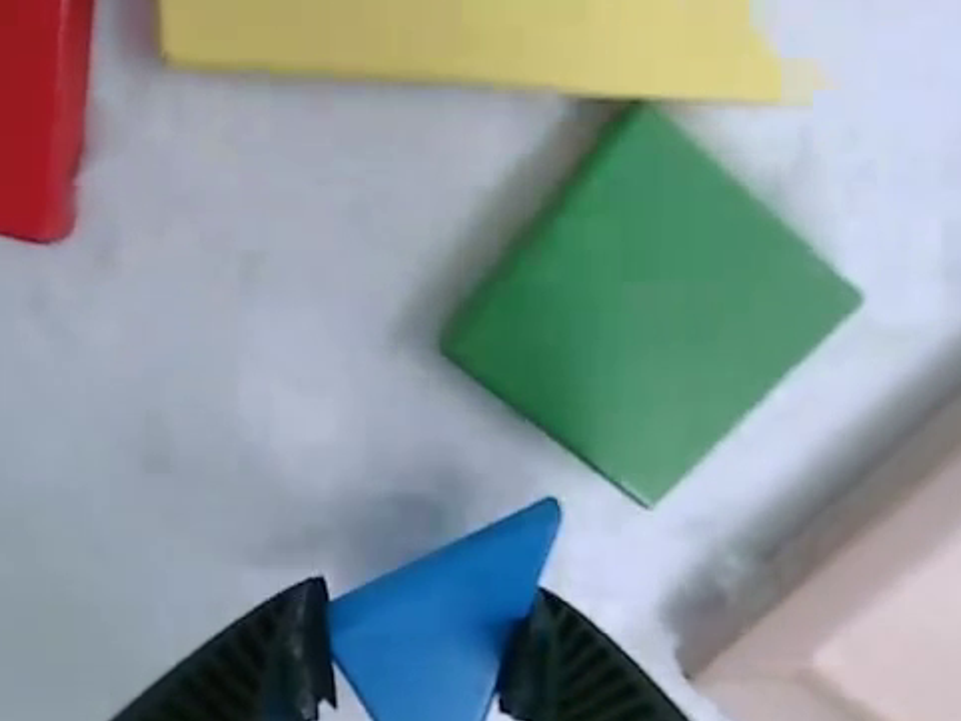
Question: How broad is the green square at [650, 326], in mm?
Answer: Roughly 37 millimetres.

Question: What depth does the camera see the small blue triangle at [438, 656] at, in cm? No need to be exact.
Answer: The small blue triangle at [438, 656] sits about 12 centimetres away.

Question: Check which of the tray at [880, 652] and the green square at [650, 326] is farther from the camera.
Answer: That would be the tray.

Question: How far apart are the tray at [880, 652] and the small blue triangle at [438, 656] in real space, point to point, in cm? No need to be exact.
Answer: It's about 7 centimetres.

